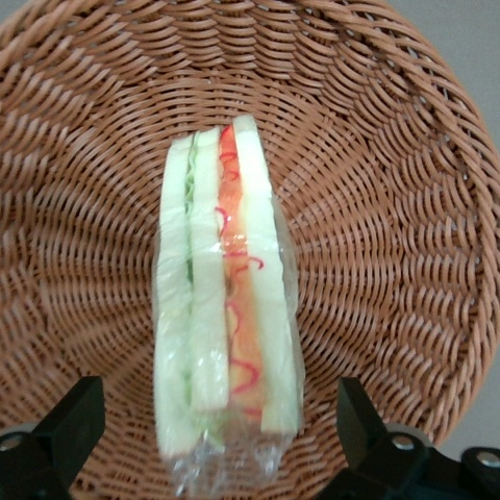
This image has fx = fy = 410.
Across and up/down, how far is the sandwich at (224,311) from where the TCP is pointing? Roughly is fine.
That's 0 centimetres right and 4 centimetres up.
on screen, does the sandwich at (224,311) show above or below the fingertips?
In the image, the sandwich at (224,311) is above the fingertips.
